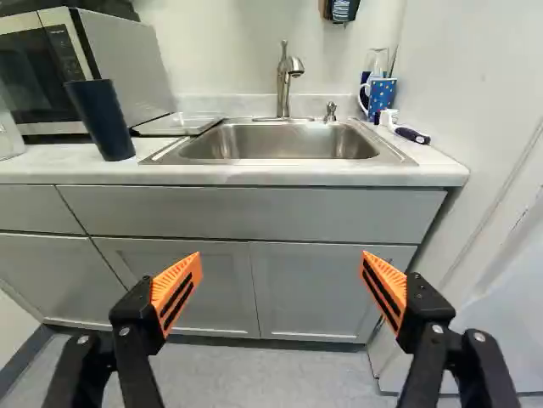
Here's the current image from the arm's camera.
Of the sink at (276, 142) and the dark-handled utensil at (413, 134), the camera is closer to the dark-handled utensil.
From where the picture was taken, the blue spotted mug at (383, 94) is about 26.6 inches away.
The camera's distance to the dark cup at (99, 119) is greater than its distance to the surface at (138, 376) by 12.5 inches.
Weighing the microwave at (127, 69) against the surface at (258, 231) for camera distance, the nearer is the surface at (258, 231).
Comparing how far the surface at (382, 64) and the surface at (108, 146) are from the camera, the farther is the surface at (382, 64).
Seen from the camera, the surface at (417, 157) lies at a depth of 17.3 inches.
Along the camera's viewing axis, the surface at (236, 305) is 25.2 inches out.
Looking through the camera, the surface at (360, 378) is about 27.9 inches away.
